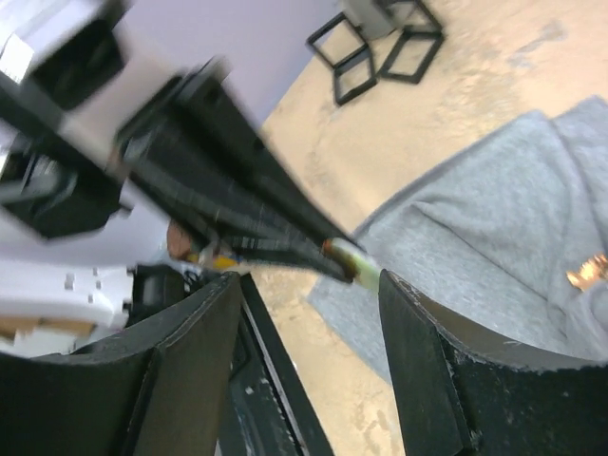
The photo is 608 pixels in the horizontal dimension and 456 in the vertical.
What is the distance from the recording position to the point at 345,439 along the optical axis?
0.374 m

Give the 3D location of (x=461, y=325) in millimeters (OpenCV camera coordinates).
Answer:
(36, 22, 89)

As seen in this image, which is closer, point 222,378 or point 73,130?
point 222,378

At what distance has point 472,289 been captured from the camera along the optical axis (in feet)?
1.114

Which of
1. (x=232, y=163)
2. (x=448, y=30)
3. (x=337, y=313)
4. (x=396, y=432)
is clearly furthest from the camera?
(x=448, y=30)

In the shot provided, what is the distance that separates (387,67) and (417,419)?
50.4cm

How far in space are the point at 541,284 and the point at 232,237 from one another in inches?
9.78

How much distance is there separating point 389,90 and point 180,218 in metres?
0.387

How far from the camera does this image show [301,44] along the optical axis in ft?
2.127

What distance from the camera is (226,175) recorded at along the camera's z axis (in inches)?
7.41

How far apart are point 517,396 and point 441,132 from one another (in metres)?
0.414

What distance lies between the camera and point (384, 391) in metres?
0.365

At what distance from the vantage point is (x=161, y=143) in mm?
168

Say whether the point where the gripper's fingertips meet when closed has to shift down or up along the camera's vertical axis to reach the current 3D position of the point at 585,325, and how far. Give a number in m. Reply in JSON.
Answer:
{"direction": "down", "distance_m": 0.042}

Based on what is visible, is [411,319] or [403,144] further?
[403,144]

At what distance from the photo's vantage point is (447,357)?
7.3 cm

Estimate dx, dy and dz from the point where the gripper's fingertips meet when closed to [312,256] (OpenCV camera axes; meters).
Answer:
(0.002, -0.006, 0.044)

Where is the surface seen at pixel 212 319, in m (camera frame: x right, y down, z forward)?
(-0.028, 0.024, 0.106)

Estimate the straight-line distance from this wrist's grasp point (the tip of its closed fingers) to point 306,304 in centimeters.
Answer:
32.8

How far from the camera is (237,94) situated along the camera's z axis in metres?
0.655

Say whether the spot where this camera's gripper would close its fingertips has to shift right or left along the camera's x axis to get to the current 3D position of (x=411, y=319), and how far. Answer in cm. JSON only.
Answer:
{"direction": "right", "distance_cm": 2.8}

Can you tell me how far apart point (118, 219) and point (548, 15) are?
2.411ft

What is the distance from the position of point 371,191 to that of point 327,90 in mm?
222

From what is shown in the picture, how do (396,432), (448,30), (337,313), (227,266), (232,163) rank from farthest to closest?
(227,266)
(448,30)
(337,313)
(396,432)
(232,163)

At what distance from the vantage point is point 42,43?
0.428 feet

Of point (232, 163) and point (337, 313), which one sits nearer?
point (232, 163)

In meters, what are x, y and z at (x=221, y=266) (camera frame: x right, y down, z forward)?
(-0.134, 0.049, 0.558)
